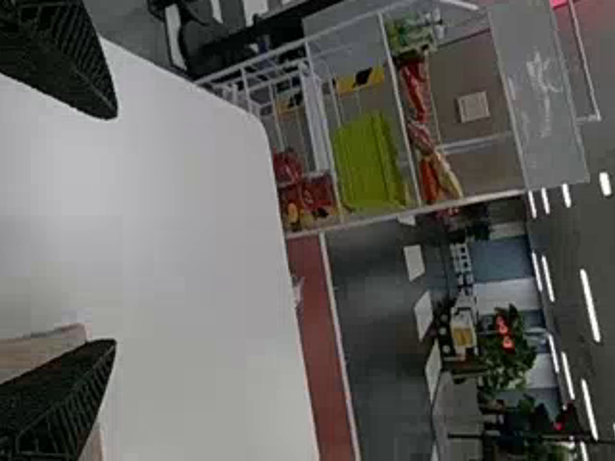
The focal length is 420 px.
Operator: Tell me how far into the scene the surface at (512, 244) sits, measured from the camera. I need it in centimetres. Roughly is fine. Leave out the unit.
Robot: 1250
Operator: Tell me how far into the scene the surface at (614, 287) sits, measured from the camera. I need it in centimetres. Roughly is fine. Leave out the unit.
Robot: 593
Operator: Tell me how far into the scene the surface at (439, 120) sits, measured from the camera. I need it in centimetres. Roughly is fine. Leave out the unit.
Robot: 204
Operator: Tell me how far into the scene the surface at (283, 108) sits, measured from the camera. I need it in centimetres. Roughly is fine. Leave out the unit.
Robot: 231
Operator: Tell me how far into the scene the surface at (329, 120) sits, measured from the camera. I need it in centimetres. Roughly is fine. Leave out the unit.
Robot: 220
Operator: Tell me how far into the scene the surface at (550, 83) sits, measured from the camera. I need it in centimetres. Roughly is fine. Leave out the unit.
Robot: 147
